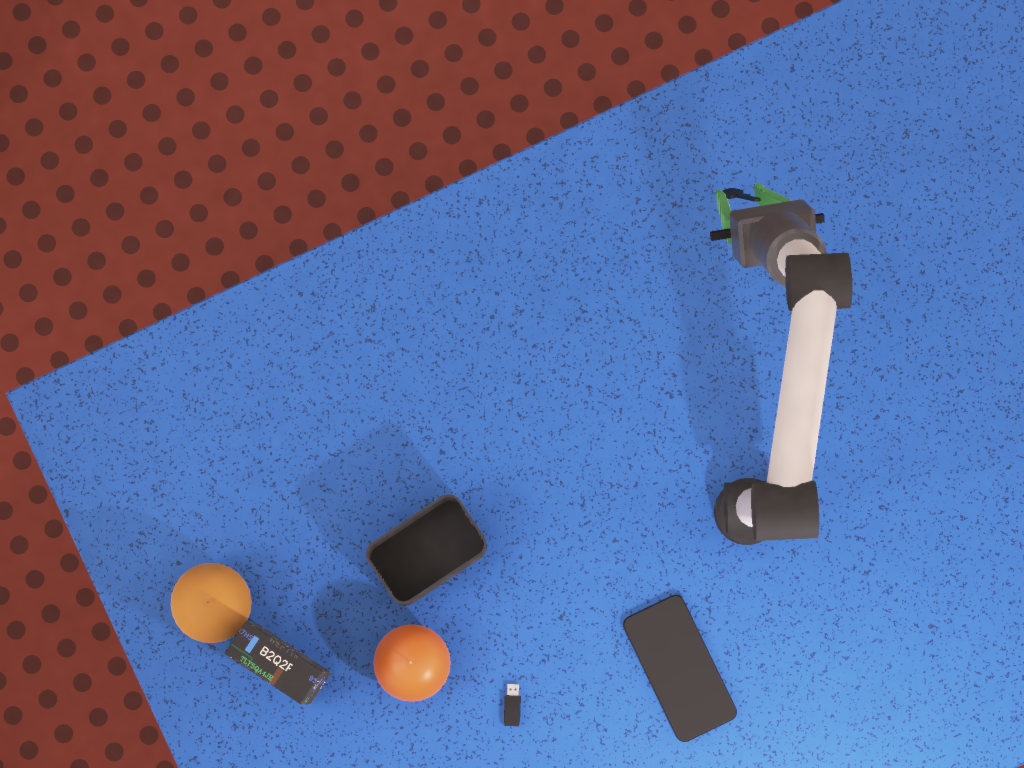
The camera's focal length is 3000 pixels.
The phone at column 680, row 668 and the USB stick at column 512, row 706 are 0.18 m apart.
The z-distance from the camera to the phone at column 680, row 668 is 3.10 m.
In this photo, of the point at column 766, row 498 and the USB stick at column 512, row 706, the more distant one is the USB stick at column 512, row 706.
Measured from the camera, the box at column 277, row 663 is 2.96 m away.
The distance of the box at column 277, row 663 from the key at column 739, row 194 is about 0.66 m.
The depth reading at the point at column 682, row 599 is 3.11 m.
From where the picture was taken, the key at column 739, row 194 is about 3.04 m away.
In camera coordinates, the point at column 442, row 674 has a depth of 3.06 m.
